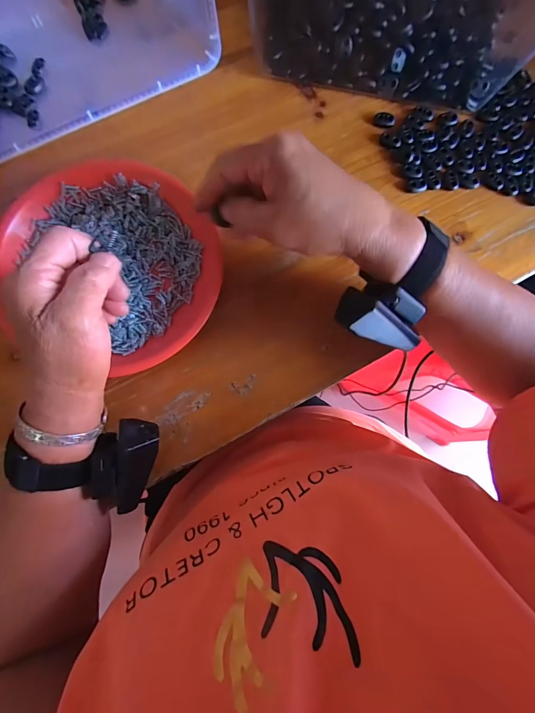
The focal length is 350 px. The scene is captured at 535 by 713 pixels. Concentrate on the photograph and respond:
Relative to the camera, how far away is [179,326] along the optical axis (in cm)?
31.1

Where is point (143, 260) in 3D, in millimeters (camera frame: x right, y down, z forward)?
(-116, -90, 323)

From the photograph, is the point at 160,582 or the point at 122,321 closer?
the point at 160,582

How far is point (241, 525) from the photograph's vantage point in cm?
23.4

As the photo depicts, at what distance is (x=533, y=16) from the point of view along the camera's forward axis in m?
0.385

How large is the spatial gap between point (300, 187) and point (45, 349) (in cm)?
18.1

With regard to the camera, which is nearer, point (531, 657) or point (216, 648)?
point (531, 657)

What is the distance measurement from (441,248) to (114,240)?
0.274 m

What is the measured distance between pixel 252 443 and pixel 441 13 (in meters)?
0.481

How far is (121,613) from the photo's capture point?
8.45 inches

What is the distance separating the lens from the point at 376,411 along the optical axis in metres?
0.903

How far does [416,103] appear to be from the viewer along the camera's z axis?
368 mm

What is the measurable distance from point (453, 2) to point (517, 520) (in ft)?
1.606

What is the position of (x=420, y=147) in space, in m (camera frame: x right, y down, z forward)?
(0.161, -0.219, 0.362)

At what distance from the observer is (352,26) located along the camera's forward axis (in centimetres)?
35.2

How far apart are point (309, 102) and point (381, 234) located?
0.243 m

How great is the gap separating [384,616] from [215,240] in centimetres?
29.1

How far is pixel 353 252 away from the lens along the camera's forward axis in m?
0.235

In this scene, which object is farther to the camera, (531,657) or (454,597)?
(454,597)

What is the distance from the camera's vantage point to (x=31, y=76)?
0.346m

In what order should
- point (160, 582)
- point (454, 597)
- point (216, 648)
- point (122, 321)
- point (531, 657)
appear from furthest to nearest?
point (122, 321) → point (160, 582) → point (216, 648) → point (454, 597) → point (531, 657)

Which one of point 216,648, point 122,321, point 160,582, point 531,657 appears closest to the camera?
point 531,657

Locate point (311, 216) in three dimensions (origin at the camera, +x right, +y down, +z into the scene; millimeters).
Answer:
(28, -90, 222)
